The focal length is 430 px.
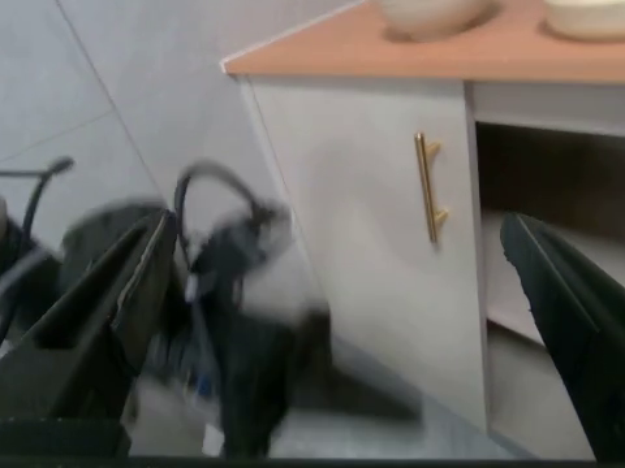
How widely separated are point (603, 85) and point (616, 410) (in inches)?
12.77

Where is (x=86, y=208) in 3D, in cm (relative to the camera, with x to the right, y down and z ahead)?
(-33.9, -3.8, 64.0)

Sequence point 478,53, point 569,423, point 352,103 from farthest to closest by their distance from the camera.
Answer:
point 569,423 → point 352,103 → point 478,53

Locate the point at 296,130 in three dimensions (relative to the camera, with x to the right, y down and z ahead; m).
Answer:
(-0.025, -0.159, 0.657)

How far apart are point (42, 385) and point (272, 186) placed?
75.4cm

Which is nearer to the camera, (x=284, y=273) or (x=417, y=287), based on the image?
(x=417, y=287)

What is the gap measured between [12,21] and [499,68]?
565mm

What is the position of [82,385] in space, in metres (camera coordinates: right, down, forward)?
(-0.038, 0.025, 0.070)

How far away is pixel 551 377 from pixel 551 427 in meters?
0.094

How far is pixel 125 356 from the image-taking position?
0.275ft

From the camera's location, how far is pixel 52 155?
0.592 m

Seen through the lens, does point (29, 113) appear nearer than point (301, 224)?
Yes

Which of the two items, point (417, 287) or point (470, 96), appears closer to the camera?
point (470, 96)

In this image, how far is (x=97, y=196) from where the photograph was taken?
2.105 feet

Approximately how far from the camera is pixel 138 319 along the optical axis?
91 millimetres

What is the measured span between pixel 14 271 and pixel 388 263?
50.6 centimetres

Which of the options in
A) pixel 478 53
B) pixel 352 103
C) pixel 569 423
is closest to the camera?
pixel 478 53

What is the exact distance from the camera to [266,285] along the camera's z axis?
887 millimetres

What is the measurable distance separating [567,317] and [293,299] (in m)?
0.866

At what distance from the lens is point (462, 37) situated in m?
0.448

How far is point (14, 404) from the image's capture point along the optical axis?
61 mm

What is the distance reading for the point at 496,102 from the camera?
15.57 inches

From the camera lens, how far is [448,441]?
2.874 ft
